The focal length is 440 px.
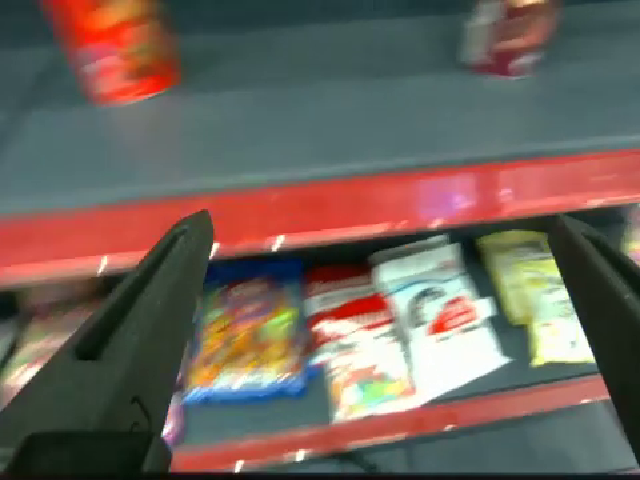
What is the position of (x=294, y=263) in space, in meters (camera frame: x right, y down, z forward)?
(-0.043, 0.041, 0.755)

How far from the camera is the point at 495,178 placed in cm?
30.1

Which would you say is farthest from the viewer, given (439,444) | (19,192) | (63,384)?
(439,444)

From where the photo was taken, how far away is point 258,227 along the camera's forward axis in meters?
0.298

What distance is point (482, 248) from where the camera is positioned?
0.780 metres

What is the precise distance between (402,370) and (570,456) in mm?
587

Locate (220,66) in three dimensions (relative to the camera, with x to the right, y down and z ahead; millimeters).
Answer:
(-97, -172, 441)

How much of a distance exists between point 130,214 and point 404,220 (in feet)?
0.599

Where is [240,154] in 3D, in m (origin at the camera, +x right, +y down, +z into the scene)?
(-0.056, -0.061, 0.319)

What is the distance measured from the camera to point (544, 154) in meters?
0.301

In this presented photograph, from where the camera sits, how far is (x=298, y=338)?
657mm

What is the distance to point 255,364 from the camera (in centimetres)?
62.4

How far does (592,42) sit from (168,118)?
43.4 centimetres

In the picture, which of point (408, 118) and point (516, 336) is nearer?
point (408, 118)

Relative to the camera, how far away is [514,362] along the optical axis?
633 millimetres

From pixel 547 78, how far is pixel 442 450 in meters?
0.818

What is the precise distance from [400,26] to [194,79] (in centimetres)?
24.4

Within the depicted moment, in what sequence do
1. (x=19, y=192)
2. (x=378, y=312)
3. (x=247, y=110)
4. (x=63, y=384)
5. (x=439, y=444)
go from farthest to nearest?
(x=439, y=444) > (x=378, y=312) > (x=247, y=110) > (x=19, y=192) > (x=63, y=384)

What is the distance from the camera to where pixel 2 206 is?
0.288 meters

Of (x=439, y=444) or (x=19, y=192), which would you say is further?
(x=439, y=444)

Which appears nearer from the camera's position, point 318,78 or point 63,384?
point 63,384

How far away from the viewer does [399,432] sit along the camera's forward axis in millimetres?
610

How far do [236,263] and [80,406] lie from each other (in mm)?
686
